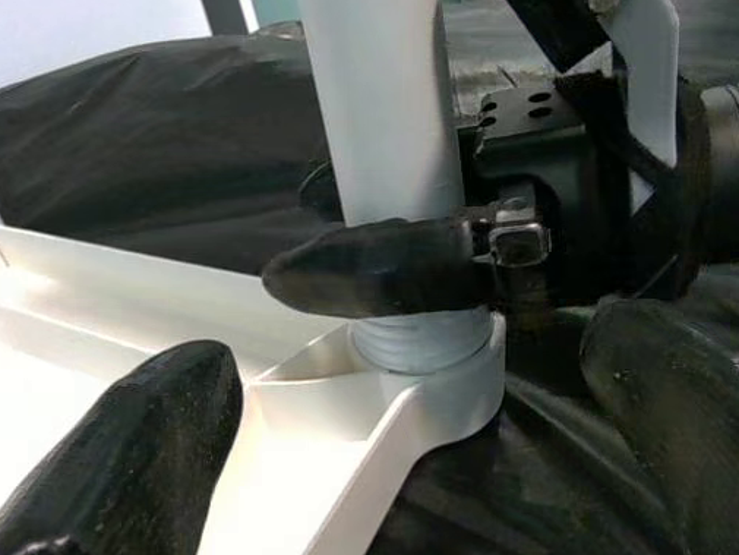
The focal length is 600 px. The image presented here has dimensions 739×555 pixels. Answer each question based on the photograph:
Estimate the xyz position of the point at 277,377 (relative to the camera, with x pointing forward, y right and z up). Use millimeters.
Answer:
(192, -30, -32)

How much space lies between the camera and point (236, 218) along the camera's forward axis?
33.2 centimetres

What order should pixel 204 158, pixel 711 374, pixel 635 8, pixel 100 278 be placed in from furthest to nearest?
pixel 204 158 > pixel 100 278 > pixel 635 8 > pixel 711 374

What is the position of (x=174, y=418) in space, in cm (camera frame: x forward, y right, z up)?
(7.6, -2.5, -1.8)

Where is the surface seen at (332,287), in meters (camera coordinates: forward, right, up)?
(0.156, -0.009, -0.003)

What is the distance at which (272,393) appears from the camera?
19.1 cm

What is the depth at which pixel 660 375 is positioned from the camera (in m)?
0.081

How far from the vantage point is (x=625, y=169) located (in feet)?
0.452

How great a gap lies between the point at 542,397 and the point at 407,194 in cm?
9.5

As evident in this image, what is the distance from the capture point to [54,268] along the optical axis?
311 mm

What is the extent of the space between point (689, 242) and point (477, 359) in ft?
0.228

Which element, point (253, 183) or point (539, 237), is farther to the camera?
point (253, 183)

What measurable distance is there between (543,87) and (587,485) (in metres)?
0.119

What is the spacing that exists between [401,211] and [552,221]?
4.0 centimetres

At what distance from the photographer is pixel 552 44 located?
0.133 m

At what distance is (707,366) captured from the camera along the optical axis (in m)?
0.073

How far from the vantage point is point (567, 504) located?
0.578 ft

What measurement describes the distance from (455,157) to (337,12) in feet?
0.159

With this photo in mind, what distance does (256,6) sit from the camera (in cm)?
82.2

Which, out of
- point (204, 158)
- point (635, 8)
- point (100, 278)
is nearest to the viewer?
point (635, 8)

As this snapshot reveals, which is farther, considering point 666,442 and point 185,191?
point 185,191

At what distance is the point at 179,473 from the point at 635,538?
5.52 inches

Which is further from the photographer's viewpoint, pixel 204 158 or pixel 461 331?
pixel 204 158
